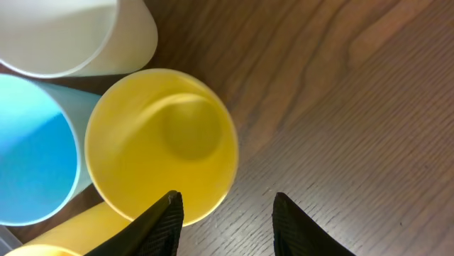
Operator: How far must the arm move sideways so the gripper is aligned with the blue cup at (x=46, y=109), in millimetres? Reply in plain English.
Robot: Laterally, the blue cup lies away from the gripper tips by 121 mm to the left.
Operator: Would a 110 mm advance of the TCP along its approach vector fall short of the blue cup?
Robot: No
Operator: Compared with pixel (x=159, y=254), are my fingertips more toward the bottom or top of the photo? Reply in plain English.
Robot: The fingertips are closer to the top edge than pixel (x=159, y=254).
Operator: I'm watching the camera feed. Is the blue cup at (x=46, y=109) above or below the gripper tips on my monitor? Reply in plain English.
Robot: The blue cup at (x=46, y=109) appears above the gripper tips in the frame.
